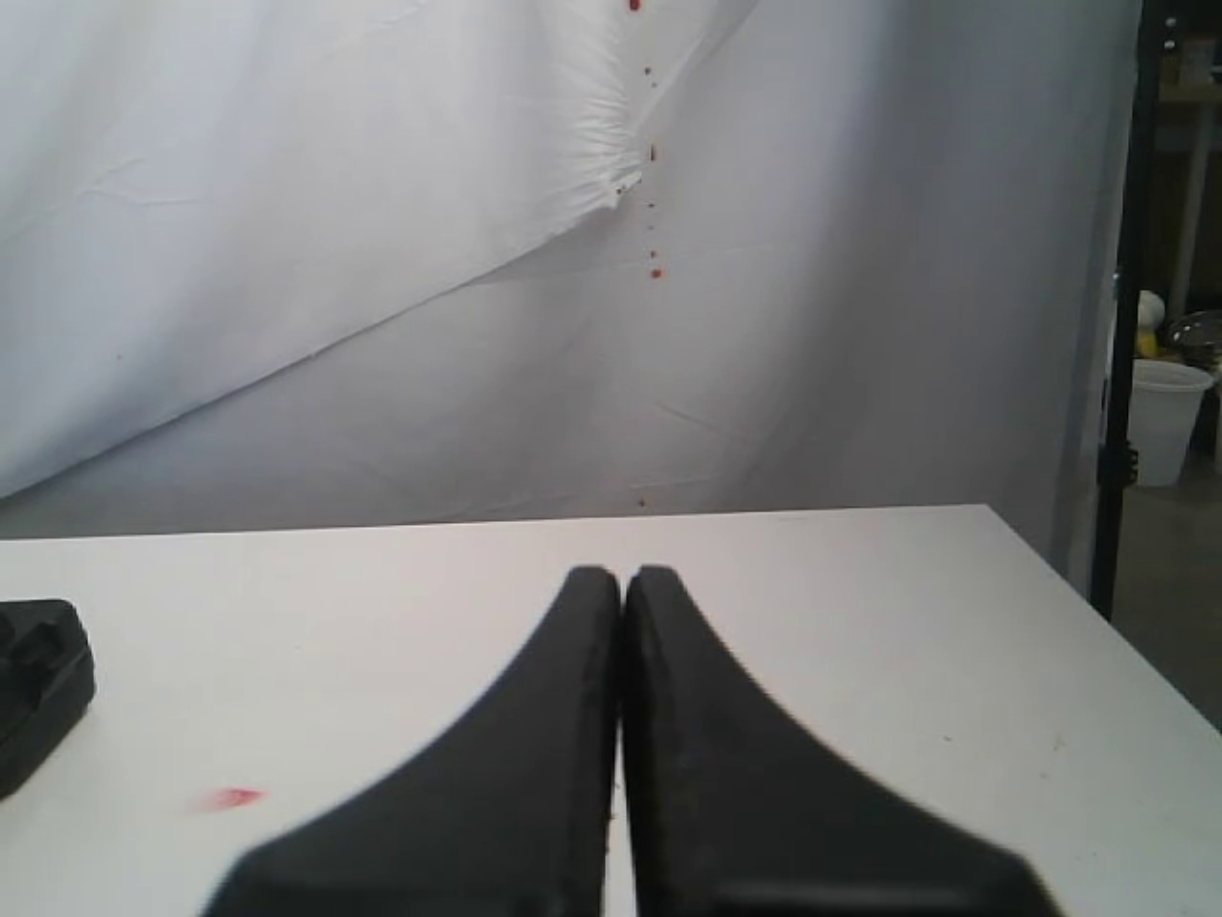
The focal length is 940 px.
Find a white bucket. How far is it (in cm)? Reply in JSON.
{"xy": [1165, 405], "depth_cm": 240.5}
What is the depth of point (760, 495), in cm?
102.4
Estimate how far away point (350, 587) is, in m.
0.617
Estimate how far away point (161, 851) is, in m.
0.402
